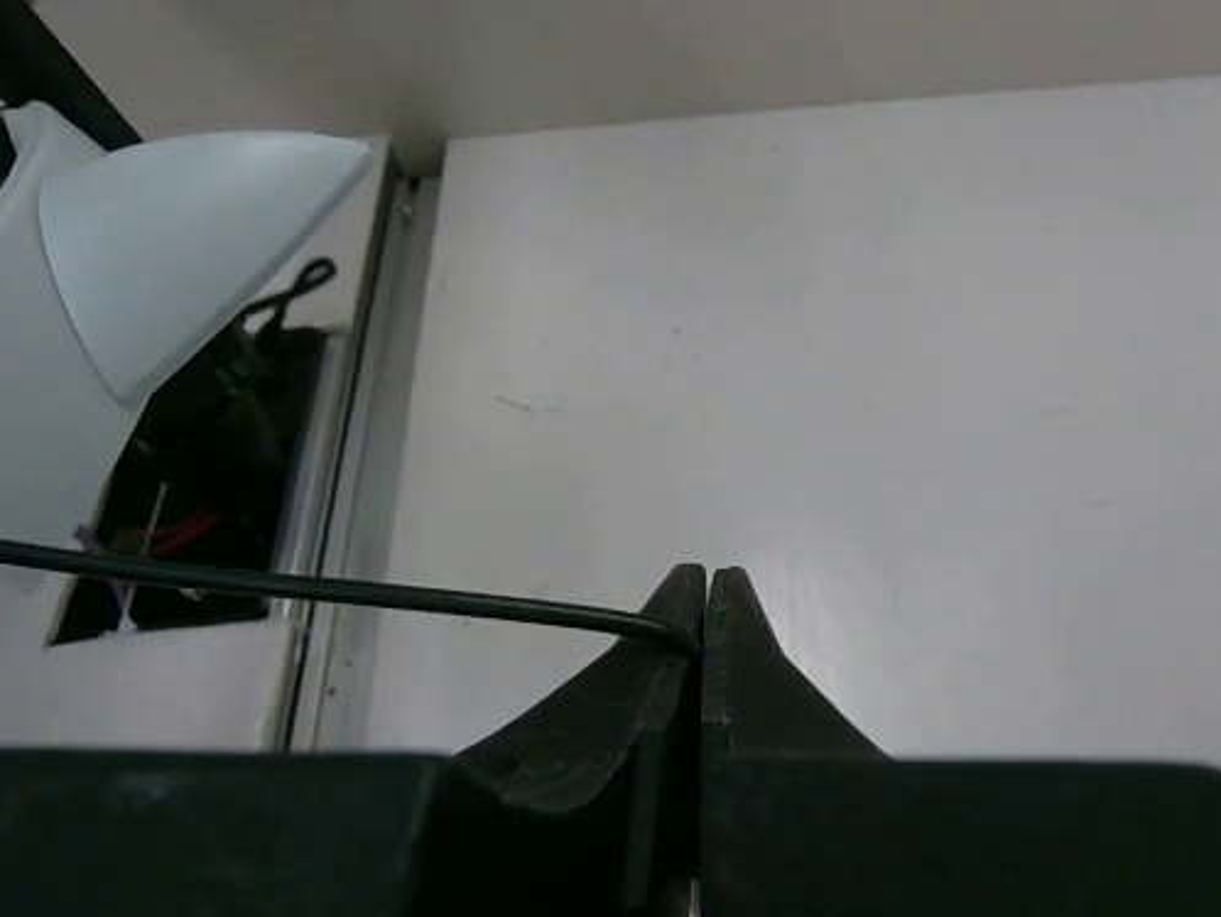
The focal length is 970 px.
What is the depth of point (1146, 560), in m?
0.491
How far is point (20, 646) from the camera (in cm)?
48.5
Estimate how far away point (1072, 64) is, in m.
0.710
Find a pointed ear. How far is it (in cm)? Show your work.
Location: (167, 231)
Opposite edges: (129, 151), (255, 287)
Size in pixels = sqrt((255 - 129)**2 + (287 - 151)**2) = 185 px
Real size ~ 2.5 cm
Depth = focal length * real size / size in pixels = 970 * 2.5 / 185 = 13.1 cm
